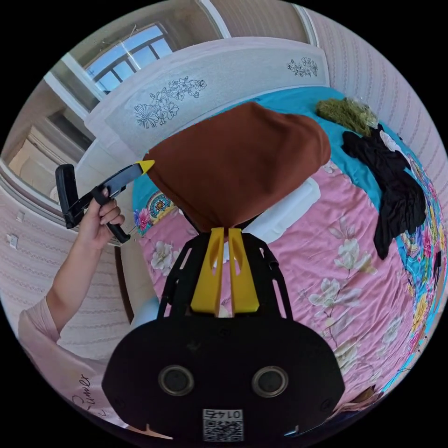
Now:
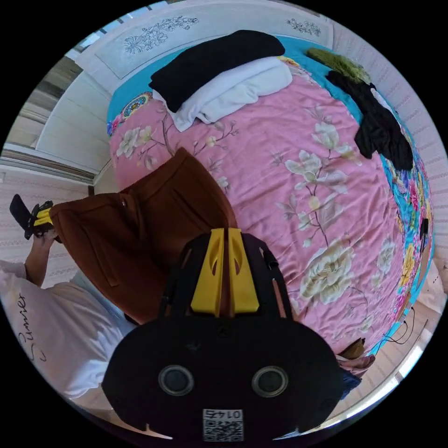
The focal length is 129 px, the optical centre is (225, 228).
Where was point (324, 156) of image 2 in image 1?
[343, 278]
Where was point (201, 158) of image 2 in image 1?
hidden
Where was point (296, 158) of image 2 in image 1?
[318, 291]
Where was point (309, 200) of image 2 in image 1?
[325, 321]
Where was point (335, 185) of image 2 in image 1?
[350, 301]
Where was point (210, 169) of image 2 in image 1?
hidden
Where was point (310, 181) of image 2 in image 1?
[328, 306]
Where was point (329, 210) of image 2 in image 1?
[341, 323]
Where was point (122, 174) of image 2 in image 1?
[162, 289]
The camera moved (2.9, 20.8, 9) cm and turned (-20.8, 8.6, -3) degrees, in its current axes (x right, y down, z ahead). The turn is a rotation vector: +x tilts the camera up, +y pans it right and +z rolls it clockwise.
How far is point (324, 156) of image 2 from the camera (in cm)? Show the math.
Match in image 1: (343, 278)
Lens distortion: too large to triangulate
Depth by eye ≈ 21.6 cm
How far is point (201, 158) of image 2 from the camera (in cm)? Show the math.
Match in image 1: hidden, so can't triangulate
Depth by eye ≈ 24.8 cm
